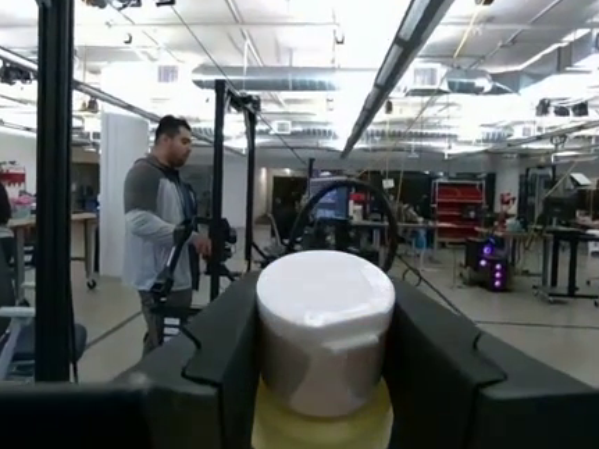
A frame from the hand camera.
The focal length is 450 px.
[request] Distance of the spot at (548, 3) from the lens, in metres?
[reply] about 3.972 m
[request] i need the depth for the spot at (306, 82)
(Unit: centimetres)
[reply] about 529.1 cm
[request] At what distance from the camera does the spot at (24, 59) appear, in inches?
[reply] about 190.6 in
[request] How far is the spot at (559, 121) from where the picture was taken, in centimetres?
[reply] about 600.3 cm
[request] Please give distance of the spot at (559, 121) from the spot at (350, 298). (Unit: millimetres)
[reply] about 6946 mm
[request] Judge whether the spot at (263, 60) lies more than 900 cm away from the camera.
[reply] no
